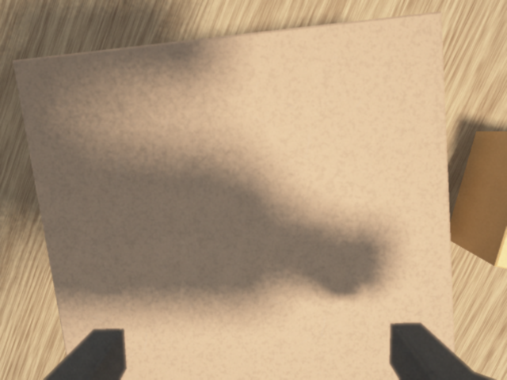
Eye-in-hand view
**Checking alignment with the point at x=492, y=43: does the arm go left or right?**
Right.

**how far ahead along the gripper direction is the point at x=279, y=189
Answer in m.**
0.035 m.

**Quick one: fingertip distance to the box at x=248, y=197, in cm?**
5.0 cm.

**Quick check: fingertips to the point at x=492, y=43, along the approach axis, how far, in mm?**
104 mm.

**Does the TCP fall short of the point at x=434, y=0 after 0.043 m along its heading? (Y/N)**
Y.

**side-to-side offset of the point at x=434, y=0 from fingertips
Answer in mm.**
88 mm to the right.

